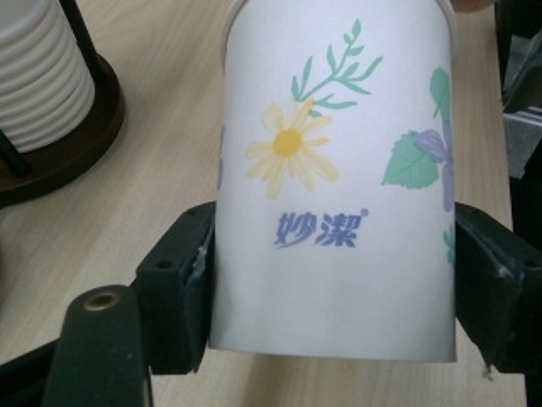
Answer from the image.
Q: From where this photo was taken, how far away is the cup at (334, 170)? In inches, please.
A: 2.4 in or so.
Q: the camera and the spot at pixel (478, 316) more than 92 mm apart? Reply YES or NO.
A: NO
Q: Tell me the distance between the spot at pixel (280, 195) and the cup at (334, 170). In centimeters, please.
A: Looks like 1.0 cm.
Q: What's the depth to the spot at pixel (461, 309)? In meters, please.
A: Roughly 0.078 m.
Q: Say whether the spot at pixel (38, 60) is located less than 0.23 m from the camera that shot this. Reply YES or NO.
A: YES
